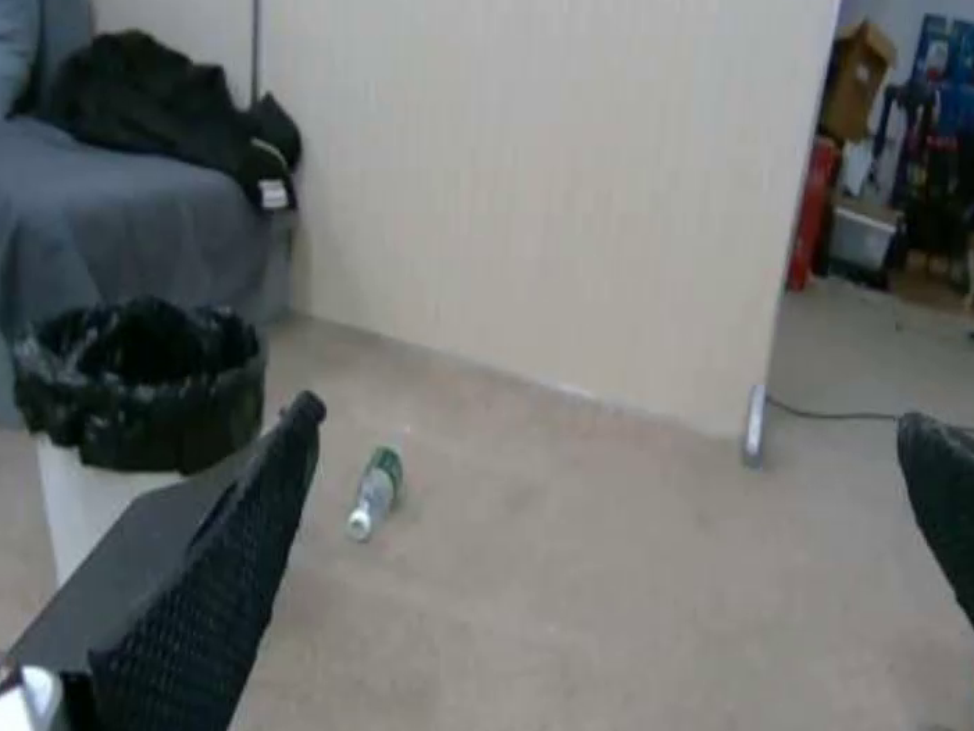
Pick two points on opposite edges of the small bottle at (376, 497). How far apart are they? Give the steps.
Real span ≈ 13.9 cm
Opposite edges: (362, 541), (392, 449)
Apparent span = √((392 − 362)² + (541 − 449)²) = 97 px
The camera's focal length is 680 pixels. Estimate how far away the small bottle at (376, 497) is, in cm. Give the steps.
Depth = focal length × real span ÷ apparent span = 680 × 13.9 ÷ 97 = 97.4 cm
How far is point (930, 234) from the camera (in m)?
5.12
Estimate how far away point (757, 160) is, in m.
1.49
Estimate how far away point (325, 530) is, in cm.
101.3
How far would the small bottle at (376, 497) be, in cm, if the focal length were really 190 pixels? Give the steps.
Depth = focal length × real span ÷ apparent span = 190 × 13.9 ÷ 97 = 27.2 cm
